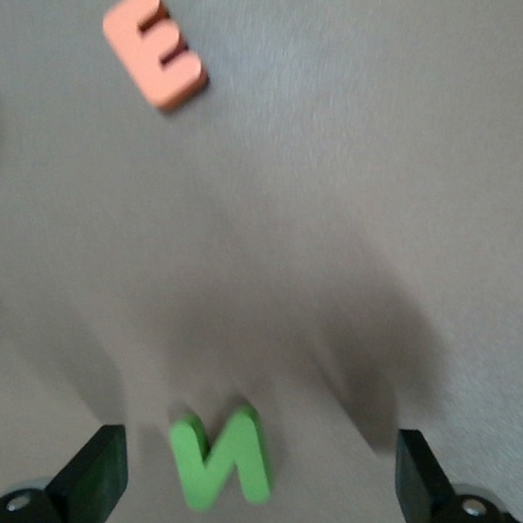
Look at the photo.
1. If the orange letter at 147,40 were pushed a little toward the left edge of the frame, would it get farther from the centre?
yes
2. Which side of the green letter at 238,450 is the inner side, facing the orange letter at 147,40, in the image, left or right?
left
